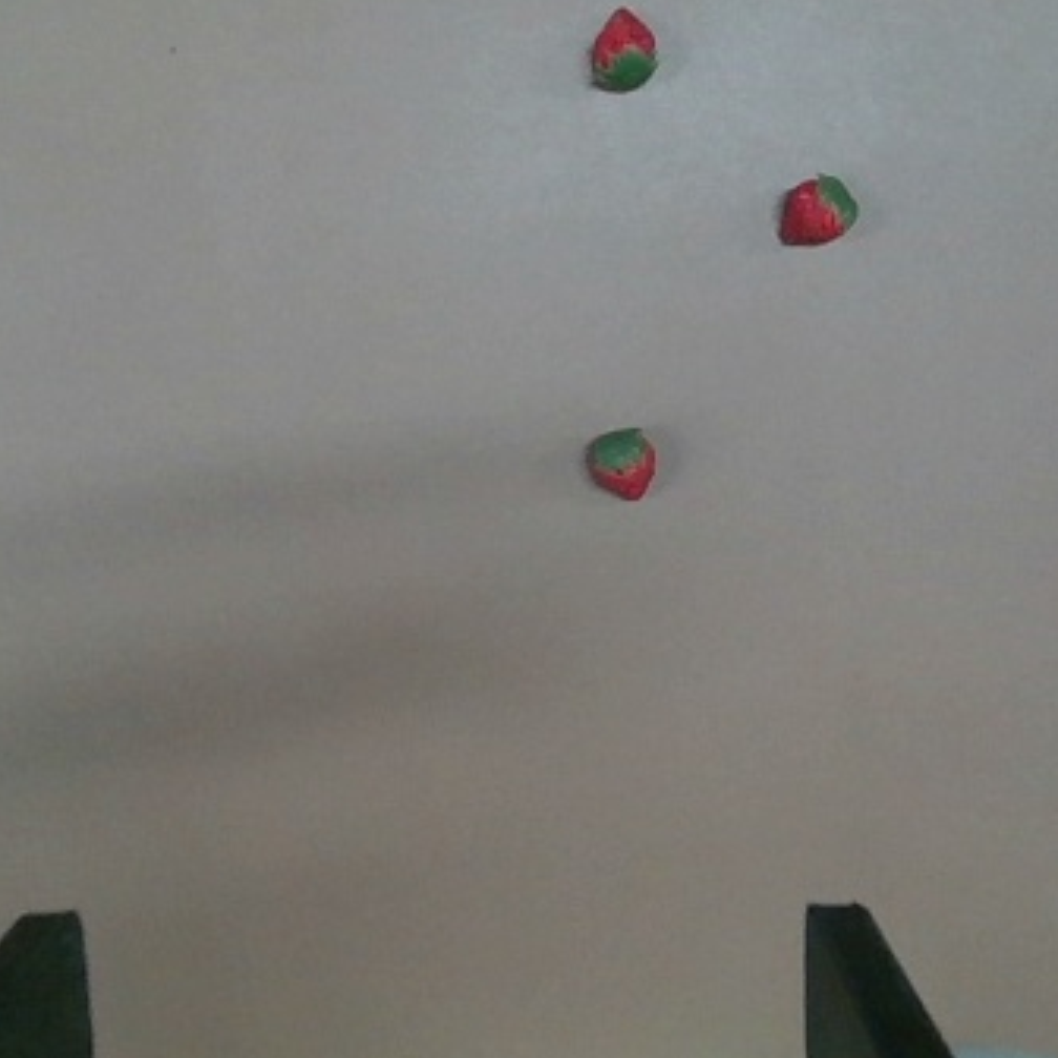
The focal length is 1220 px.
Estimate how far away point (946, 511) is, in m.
0.633
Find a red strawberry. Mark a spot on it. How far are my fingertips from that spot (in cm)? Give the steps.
Where the fingertips would meet: at (447, 924), depth ~ 16.4 cm
Red strawberry: at (628, 51), depth ~ 56.8 cm
Forward = object depth - fingertip depth = 56.8 - 16.4 = 40.4 cm
Right of the fingertips ~ 5.8 cm
Down from the fingertips ~ -26.0 cm
Distance = sqrt(forward**2 + right**2 + down**2) = sqrt(40.4**2 + 5.8**2 + (-26.0)**2) = 48.4 cm
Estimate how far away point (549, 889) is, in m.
0.678
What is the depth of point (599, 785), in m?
0.665
